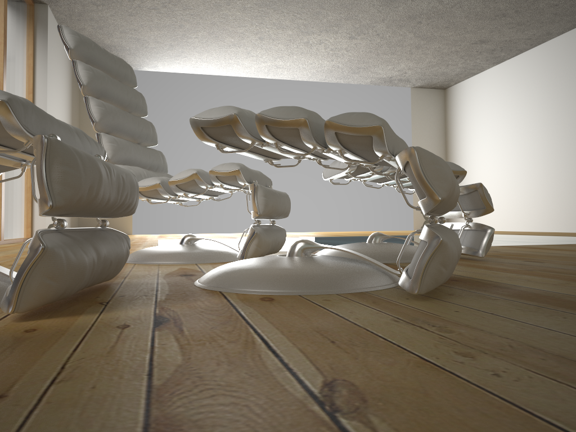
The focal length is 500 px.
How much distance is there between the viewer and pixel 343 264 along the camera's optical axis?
3.96ft

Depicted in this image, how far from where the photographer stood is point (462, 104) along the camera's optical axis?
27.0ft

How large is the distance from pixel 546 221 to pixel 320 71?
3793 mm

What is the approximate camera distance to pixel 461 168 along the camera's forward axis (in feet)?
6.26

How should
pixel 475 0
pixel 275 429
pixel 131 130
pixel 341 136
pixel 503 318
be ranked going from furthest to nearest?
1. pixel 475 0
2. pixel 131 130
3. pixel 341 136
4. pixel 503 318
5. pixel 275 429

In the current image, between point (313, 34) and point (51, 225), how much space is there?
18.4ft

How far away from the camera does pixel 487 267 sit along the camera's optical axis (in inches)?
64.6

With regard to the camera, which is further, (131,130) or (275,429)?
(131,130)

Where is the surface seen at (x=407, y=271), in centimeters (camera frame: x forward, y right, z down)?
(102, 24, 14)

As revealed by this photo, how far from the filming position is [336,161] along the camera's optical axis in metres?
2.19

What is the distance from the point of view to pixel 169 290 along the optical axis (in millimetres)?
1154

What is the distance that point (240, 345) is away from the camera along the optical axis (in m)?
0.63

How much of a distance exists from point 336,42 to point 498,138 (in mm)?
2877

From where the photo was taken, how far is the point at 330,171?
222 cm

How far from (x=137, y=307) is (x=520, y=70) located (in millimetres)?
7199

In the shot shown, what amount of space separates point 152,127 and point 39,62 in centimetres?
348

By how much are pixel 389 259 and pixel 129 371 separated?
145 centimetres

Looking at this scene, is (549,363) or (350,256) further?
(350,256)

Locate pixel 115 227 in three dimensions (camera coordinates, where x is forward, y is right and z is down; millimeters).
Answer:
(7250, -2515, 385)

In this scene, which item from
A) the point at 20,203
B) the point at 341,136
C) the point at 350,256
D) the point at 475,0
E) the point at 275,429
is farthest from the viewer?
the point at 475,0

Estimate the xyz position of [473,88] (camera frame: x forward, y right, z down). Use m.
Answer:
(7.92, 2.95, -1.80)

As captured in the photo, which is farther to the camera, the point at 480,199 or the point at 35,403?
the point at 480,199

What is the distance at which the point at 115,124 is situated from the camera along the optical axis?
209 centimetres
